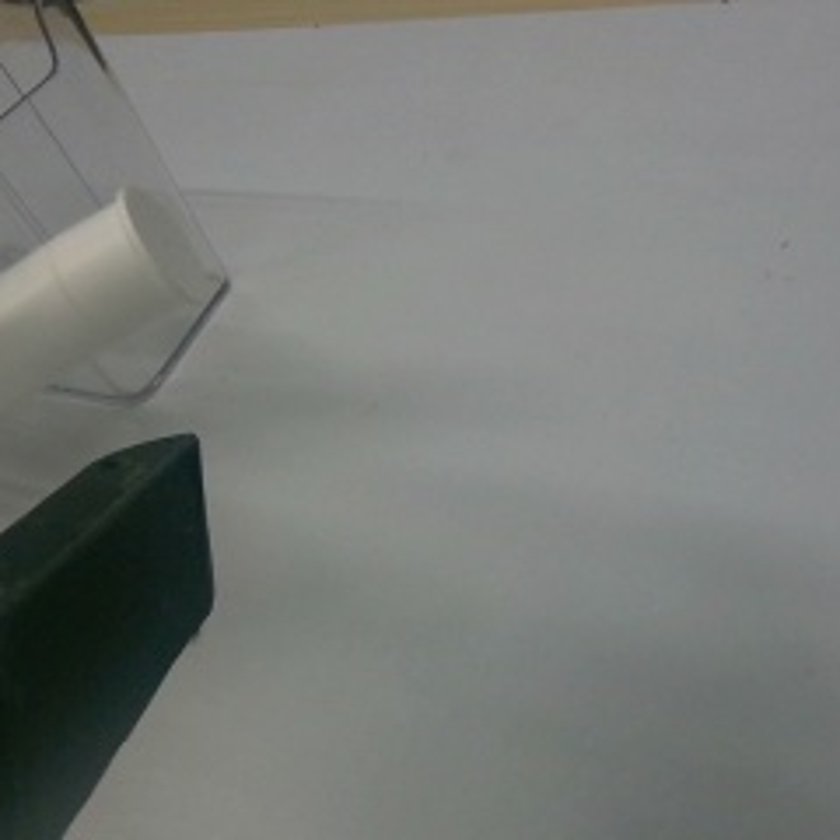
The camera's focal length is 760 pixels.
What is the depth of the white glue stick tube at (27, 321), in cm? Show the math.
Actual size ≈ 2.1 cm
Endpoints: (0, 276), (59, 372)
Size in the image = √((59 − 0)² + (372 − 276)²) = 113 px
Depth = focal length × actual size ÷ size in the image = 760 × 2.1 ÷ 113 = 14.1 cm
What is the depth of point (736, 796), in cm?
13.9
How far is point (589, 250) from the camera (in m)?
0.240
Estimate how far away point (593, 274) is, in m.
0.232
